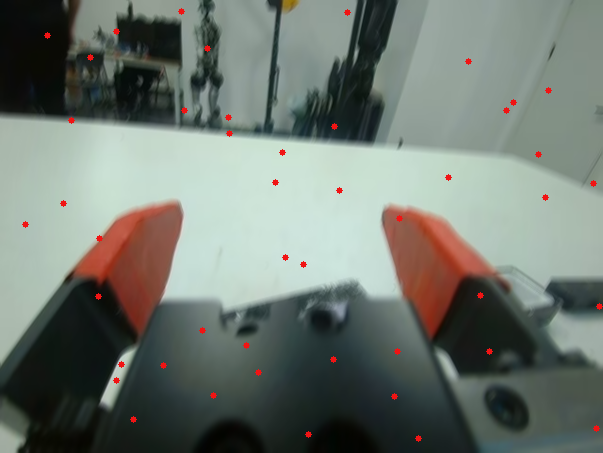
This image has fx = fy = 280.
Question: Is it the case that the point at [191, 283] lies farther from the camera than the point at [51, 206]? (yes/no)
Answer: no

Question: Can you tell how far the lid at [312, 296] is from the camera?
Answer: It's 20.1 centimeters away.

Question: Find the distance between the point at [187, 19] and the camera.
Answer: 243.6 centimeters, roughly.

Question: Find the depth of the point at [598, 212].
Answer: Somewhere near 56.9 centimeters.

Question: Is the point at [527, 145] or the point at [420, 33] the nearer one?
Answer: The point at [420, 33] is closer.

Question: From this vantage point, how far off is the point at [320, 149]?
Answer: That's 60.7 centimeters.

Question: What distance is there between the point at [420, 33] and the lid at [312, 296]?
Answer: Just about 279.2 centimeters.

